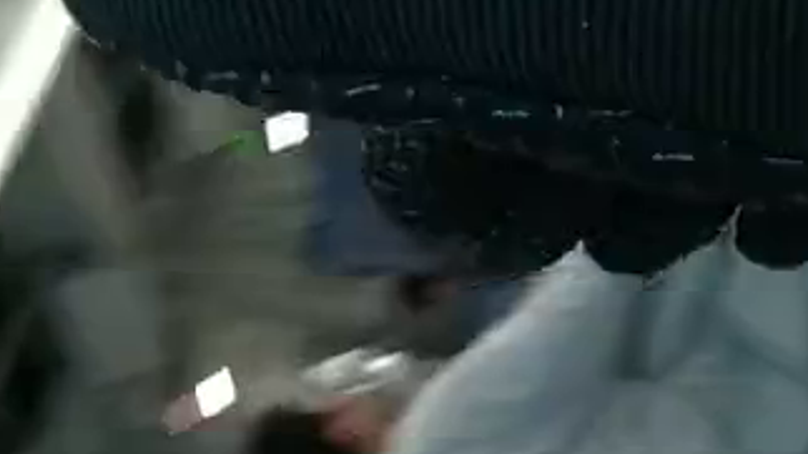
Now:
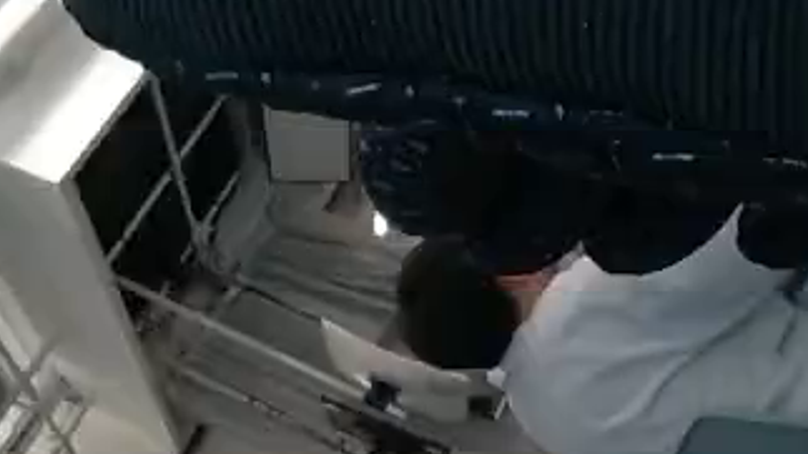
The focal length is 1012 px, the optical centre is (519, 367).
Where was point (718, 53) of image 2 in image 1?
on the gripper
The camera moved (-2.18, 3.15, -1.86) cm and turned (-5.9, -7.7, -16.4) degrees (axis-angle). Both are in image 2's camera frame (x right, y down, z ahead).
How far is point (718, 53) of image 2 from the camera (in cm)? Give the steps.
Same point in image 1: it moves with the camera, so can't triangulate
Estimated depth ≈ 6.7 cm
